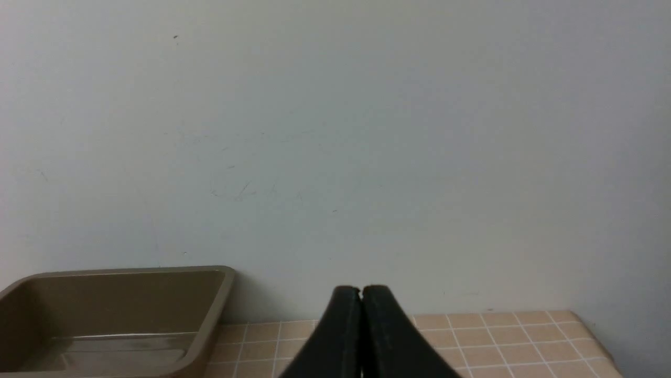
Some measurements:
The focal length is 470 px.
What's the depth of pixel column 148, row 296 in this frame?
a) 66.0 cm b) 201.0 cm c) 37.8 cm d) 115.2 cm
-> a)
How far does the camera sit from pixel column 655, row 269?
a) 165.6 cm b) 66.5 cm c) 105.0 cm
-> b)
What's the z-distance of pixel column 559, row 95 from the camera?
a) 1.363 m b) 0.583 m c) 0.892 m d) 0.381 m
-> b)
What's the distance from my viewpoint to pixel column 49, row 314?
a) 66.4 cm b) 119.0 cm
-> a)
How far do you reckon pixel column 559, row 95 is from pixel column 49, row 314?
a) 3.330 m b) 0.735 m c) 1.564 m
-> b)
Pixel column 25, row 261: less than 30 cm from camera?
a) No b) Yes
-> a)
